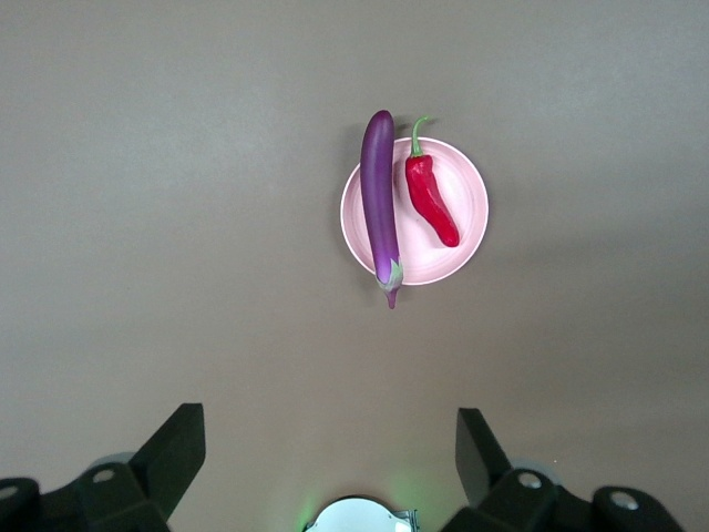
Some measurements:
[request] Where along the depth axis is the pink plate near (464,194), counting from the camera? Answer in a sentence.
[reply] I'd estimate 0.585 m.
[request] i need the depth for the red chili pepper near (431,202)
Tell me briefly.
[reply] 0.563 m, roughly.
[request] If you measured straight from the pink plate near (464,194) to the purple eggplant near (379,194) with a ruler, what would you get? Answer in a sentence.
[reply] I get 0.129 m.
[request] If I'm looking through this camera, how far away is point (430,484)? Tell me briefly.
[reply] Looks like 0.713 m.
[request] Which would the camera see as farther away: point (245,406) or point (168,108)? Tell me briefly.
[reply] Farther: point (245,406)
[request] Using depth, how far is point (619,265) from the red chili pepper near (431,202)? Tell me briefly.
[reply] approx 0.301 m
